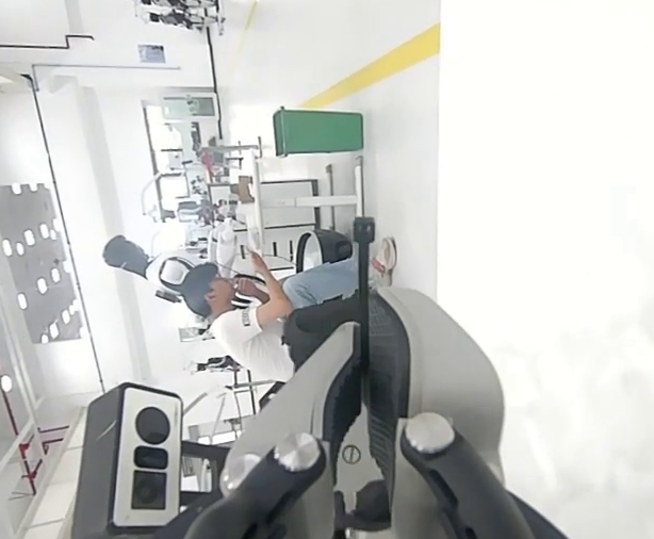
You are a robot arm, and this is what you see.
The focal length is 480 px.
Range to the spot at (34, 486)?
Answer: Roughly 235.6 in
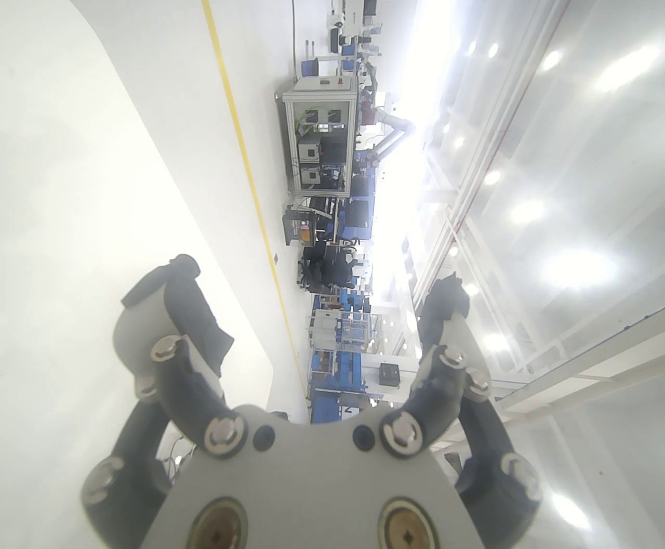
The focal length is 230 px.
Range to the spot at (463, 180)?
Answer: Roughly 220.6 in
